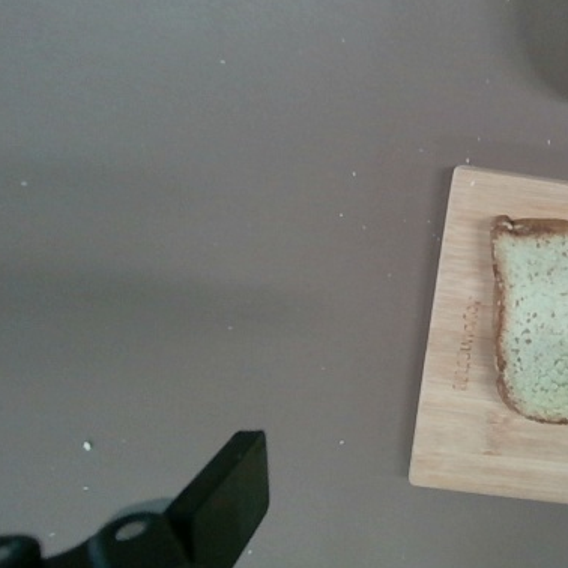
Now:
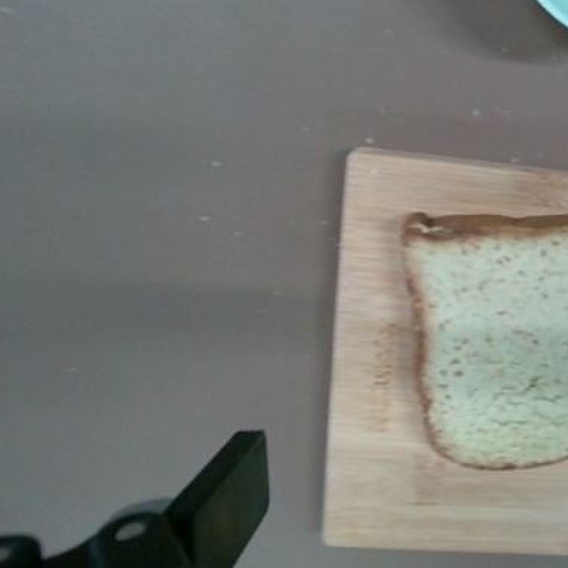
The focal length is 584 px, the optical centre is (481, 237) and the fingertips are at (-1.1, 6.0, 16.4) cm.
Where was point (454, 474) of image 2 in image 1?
[517, 429]
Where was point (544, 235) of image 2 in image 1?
out of view
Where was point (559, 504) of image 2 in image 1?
out of view
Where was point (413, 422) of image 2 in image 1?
[488, 383]
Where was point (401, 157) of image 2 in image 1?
[492, 173]
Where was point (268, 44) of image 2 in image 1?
[399, 88]
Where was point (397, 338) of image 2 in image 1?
[480, 314]
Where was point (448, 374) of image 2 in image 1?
[520, 341]
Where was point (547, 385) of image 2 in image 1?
out of view
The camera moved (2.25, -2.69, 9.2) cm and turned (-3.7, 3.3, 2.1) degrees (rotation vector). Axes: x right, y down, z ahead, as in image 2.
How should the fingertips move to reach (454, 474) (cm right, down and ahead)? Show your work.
In image 1: (517, 429)
Lens distortion: small
Without the rotation = (517, 429) rotated by (3.7, -3.3, -2.1) degrees = (489, 387)
Disparity in y = 387 - 474 = -87 px
Pixels from centre = 387 - 237 = 150 px
Depth = (focal length × move down - pixels from centre × move ahead) / disparity = (584 × (-2.69) - 150 × 9.2) / (-87) = (-1570.96 - 1380) / (-87) = -2950.96 / (-87) = 33.9 cm
Right of the camera = (x - centre x) × depth / focal length = (454 - 481) × 33.9 / 584 = -1.6 cm
Down from the camera = (y - centre y) × depth / focal length = (474 - 237) × 33.9 / 584 = 13.8 cm
From the fingertips = (right, down, depth) - fingertips = (-1.6, 13.8, 33.9) - (-1.1, 6.0, 16.4) = (-0.5, 7.8, 17.5) cm
Would closing now pinch that exact spot? no
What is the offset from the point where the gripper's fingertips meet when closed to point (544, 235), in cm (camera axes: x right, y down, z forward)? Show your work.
In image 1: out of view, so can't triangulate
Estimated depth ≈ 28.2 cm
Right of the camera = (x - centre x) × depth / focal length = (544 - 481) × 28.2 / 584 = 3.0 cm
Down from the camera = (y - centre y) × depth / focal length = (235 - 237) × 28.2 / 584 = -0.1 cm
From the fingertips = (right, down, depth) - fingertips = (3.0, -0.1, 28.2) - (-1.1, 6.0, 16.4) = (4.1, -6.1, 11.8) cm
Would closing now pinch that exact spot? no
